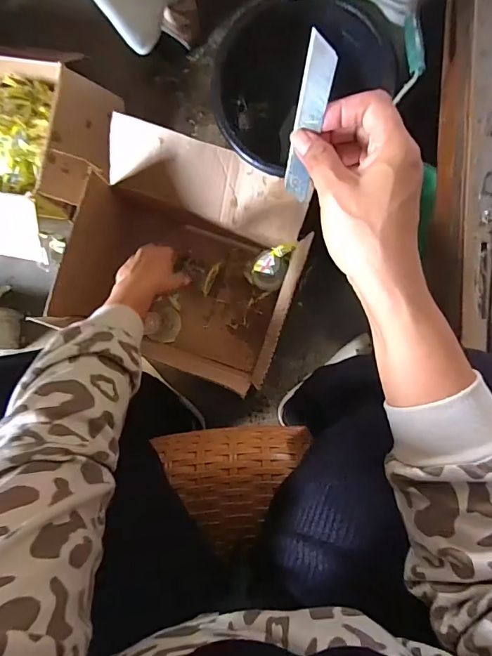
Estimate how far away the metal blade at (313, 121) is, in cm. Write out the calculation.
Opposite edges: (325, 38), (295, 197)
Real size ≈ 10.8 cm
Size in pixels = √((325 - 295)² + (197 - 38)²) = 162 px
Focal length ≈ 430 px
Depth = focal length · real size / size in pixels = 430 · 10.8 / 162 = 28.7 cm
